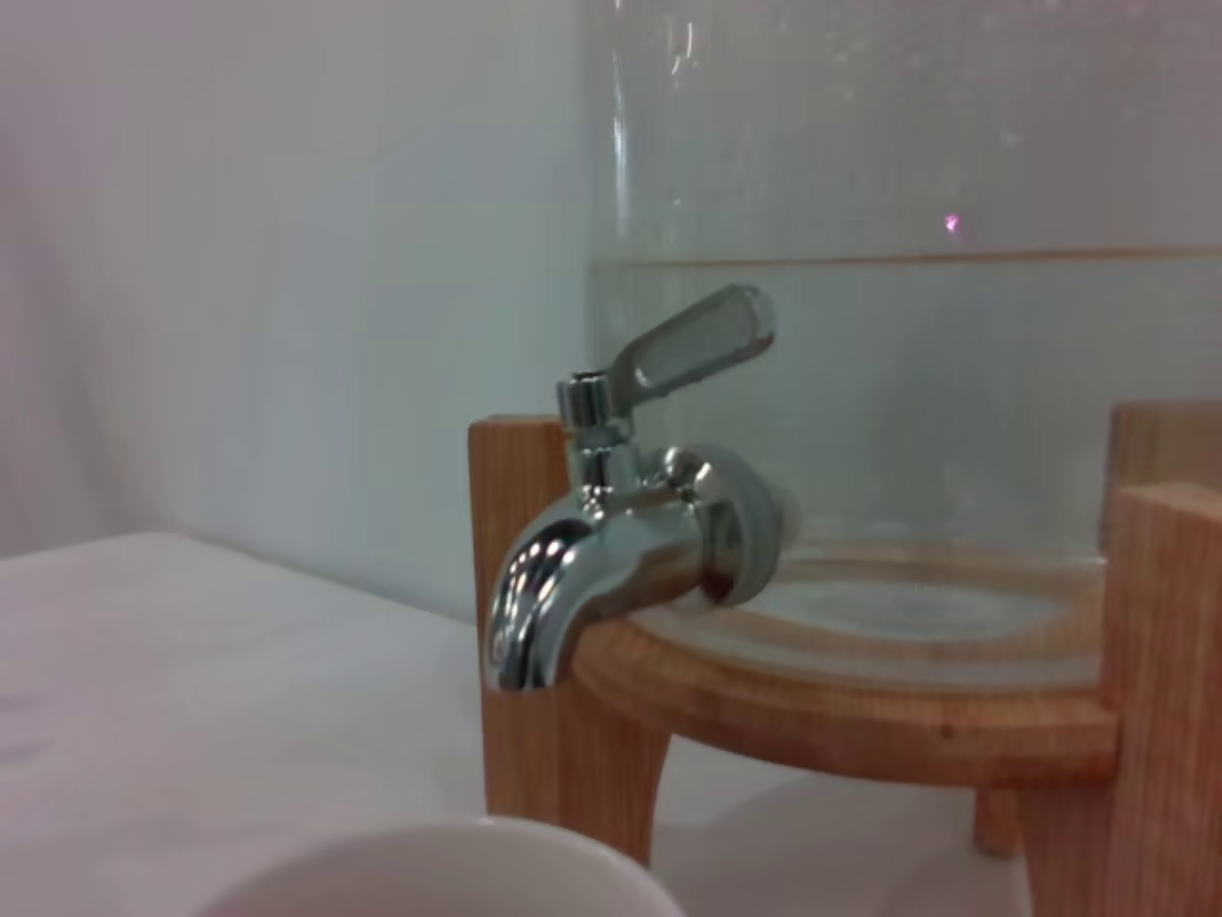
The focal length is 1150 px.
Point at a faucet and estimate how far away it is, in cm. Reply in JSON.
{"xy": [680, 520], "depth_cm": 21.5}
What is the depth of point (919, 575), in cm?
21.9
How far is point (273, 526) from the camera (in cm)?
70.5
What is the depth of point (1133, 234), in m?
0.212
